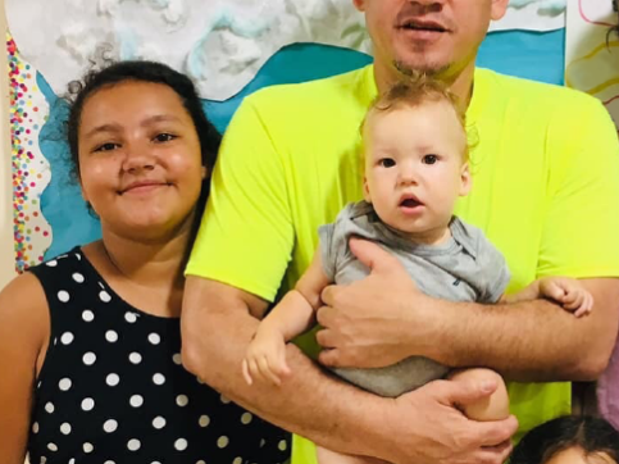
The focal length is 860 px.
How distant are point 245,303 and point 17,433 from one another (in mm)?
413

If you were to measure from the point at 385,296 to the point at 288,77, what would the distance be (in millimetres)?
643

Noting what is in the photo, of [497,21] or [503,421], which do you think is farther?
[497,21]

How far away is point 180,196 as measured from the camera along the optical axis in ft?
4.40

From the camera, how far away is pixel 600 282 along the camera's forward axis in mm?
1152

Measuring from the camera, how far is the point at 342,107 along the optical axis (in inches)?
53.1

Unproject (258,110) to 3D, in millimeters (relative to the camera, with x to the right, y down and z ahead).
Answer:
(-74, -182, 1360)

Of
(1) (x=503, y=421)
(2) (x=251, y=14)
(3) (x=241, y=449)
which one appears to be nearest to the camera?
(1) (x=503, y=421)

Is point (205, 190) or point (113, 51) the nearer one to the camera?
point (205, 190)

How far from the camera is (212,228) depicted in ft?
4.23

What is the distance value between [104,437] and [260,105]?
554 mm

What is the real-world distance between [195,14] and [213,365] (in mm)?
750

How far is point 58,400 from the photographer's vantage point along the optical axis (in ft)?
4.34

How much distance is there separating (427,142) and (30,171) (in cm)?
89

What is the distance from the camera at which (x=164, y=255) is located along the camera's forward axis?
138 cm

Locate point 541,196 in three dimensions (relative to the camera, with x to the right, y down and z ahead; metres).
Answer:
(0.34, -0.05, 1.25)

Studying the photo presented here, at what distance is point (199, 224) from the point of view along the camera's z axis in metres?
1.40

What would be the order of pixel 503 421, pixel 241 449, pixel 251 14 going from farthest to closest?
1. pixel 251 14
2. pixel 241 449
3. pixel 503 421

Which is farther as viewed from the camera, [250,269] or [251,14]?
[251,14]

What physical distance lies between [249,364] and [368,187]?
0.95 feet

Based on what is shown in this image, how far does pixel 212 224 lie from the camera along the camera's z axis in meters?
1.29

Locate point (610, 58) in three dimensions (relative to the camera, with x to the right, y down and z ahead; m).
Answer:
(0.55, -0.32, 1.55)

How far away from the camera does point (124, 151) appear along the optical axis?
4.41 ft
